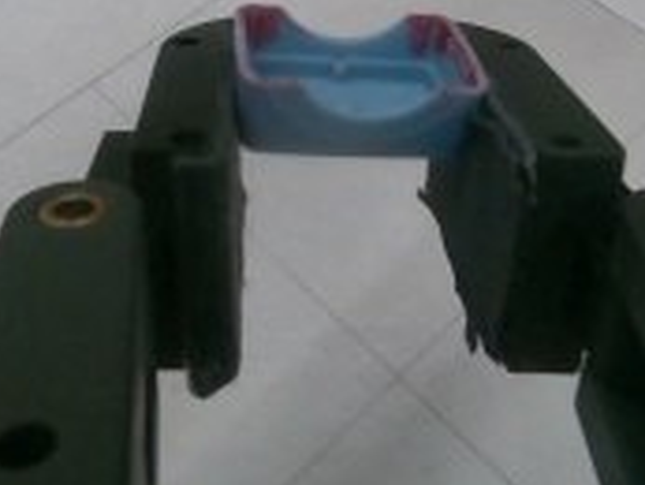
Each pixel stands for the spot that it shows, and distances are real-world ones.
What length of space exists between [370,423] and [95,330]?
0.290 ft

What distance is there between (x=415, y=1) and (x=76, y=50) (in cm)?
8.0

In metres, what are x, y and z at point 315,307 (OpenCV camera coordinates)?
(-0.002, 0.012, 0.152)

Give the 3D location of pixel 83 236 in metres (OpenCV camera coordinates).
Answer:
(-0.021, -0.001, 0.070)

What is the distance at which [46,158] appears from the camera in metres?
0.17

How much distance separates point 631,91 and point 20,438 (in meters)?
0.16

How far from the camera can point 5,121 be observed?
17.1cm

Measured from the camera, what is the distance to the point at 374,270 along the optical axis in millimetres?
156

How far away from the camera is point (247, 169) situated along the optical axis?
0.17 m

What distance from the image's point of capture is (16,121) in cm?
17.1

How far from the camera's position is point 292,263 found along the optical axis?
15.6 cm

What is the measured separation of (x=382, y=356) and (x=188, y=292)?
7.3 cm

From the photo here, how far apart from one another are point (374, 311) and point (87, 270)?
9.0 centimetres

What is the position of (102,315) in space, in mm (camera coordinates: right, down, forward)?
(-17, 6, 63)

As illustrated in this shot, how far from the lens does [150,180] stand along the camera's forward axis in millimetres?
77

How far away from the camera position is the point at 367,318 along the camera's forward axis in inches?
5.96

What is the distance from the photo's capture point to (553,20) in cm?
18.5
